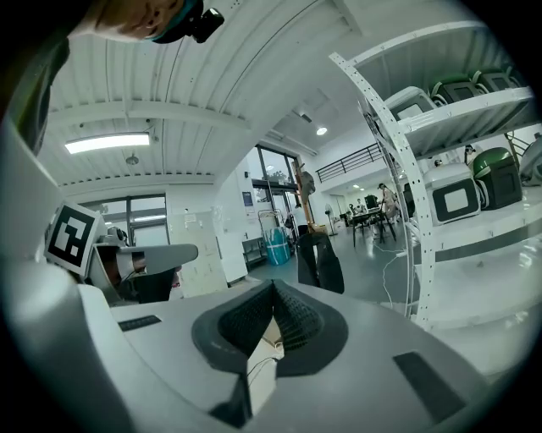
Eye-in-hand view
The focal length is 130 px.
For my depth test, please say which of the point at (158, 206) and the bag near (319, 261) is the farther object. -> point at (158, 206)
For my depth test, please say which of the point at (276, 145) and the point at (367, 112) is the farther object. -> point at (276, 145)
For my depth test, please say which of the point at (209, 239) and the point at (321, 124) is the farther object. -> point at (321, 124)
